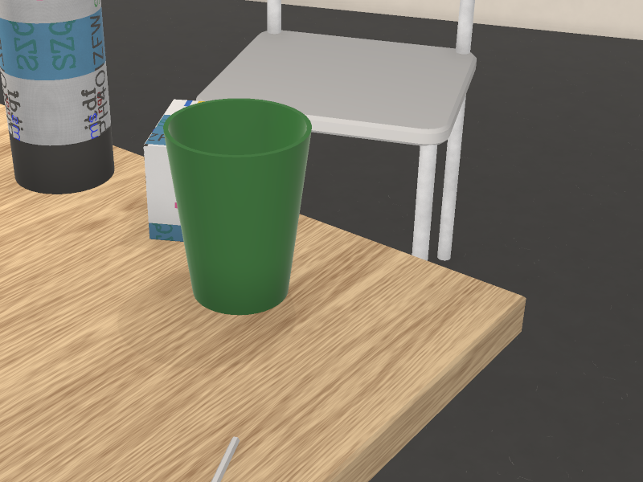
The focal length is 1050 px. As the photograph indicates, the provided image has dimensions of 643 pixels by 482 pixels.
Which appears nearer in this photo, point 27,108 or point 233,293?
point 233,293

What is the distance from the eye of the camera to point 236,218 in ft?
2.004

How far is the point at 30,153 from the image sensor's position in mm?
777

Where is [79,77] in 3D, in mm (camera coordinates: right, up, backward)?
(-173, 117, -754)

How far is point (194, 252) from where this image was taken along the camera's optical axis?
25.19 inches

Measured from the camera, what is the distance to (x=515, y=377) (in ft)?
6.212

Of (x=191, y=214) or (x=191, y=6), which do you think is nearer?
(x=191, y=214)

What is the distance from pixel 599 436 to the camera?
175.7 cm

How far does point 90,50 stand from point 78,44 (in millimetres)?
12

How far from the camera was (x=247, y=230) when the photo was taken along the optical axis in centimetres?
61.7

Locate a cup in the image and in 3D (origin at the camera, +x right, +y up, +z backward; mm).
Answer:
(239, 198), at (-47, 25, -603)

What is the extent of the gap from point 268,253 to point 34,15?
248mm

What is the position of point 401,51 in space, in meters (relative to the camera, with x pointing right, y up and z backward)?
(0.154, 0.366, -2.032)

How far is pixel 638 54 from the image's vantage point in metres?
3.437

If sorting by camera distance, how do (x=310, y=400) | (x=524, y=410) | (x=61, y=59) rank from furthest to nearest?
1. (x=524, y=410)
2. (x=61, y=59)
3. (x=310, y=400)

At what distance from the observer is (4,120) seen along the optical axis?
35.81 inches

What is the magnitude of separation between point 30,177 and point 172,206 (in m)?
0.137

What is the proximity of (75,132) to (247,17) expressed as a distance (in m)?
2.996
